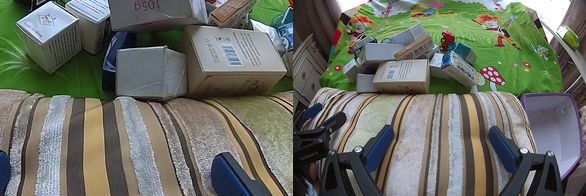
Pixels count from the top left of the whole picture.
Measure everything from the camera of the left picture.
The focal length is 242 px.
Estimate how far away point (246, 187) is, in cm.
7.5
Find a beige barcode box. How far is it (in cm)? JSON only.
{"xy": [232, 62], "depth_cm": 17.3}
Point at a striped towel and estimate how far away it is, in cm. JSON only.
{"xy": [107, 164], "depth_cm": 10.1}
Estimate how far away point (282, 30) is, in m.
0.206
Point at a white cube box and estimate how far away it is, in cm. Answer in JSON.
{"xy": [51, 37], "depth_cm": 18.1}
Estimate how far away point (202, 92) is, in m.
0.181
